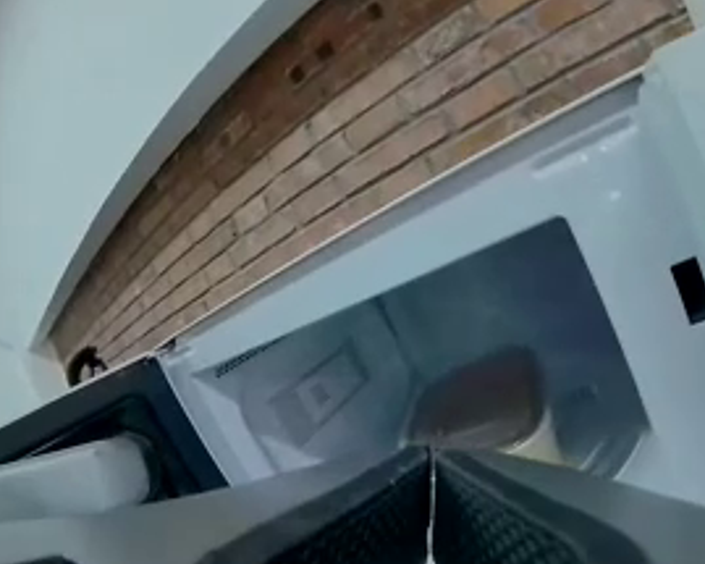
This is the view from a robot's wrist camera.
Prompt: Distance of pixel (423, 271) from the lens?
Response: The camera sees pixel (423, 271) at a depth of 16.3 cm.

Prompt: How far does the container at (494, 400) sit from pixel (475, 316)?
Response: Pixel (475, 316) and the container at (494, 400) are 16.9 cm apart.

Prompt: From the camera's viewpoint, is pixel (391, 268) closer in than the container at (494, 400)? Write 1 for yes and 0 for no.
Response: 1

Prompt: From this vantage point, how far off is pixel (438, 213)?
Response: The camera is separated from pixel (438, 213) by 15.1 cm.

